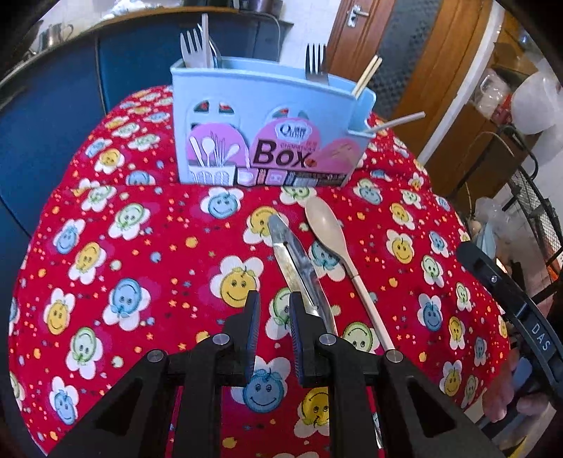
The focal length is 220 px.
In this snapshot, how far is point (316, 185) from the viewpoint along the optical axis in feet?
0.738

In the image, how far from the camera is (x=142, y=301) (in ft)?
0.416

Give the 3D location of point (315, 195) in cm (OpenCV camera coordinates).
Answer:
(3.9, -4.6, 21.2)

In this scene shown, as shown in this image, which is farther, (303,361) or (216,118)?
(216,118)

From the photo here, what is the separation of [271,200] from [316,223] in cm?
4.7

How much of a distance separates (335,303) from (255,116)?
153mm

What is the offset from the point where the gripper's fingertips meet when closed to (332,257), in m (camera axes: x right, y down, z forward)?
(0.046, -0.022, 0.043)

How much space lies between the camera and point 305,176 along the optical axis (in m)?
0.210

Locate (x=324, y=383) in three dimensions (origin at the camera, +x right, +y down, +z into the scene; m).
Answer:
(0.017, 0.050, 0.063)

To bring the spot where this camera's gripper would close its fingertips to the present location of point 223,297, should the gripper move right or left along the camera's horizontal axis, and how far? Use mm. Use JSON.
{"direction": "left", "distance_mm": 36}

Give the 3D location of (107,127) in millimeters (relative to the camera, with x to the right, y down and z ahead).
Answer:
(-255, -171, 219)

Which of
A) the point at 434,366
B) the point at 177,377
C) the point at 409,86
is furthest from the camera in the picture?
the point at 409,86

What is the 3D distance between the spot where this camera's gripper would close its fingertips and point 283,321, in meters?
0.022

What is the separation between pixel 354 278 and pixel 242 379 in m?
0.122

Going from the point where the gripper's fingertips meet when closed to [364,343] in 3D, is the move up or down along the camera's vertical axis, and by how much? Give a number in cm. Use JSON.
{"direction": "down", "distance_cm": 4.0}

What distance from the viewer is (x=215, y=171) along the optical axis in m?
0.184

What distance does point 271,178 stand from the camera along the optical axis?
0.665 ft

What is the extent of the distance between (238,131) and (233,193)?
0.193 ft

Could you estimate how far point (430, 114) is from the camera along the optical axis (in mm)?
967

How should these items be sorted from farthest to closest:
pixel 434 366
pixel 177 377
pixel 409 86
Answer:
pixel 409 86 > pixel 434 366 > pixel 177 377

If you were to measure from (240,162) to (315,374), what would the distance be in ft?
0.552

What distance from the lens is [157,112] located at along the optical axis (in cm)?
26.2

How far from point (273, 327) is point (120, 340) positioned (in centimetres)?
10.8

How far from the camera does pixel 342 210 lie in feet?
0.679

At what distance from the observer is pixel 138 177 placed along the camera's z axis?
7.78 inches

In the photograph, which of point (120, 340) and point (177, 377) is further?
point (120, 340)

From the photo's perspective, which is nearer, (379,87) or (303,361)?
(303,361)
